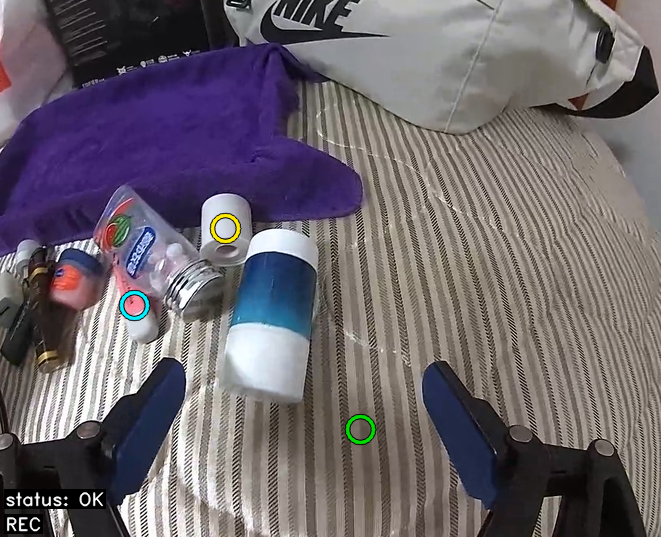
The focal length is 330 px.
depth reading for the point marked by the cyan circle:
155 mm
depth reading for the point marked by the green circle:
137 mm
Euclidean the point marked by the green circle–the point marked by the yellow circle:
118 mm
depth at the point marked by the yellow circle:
163 mm
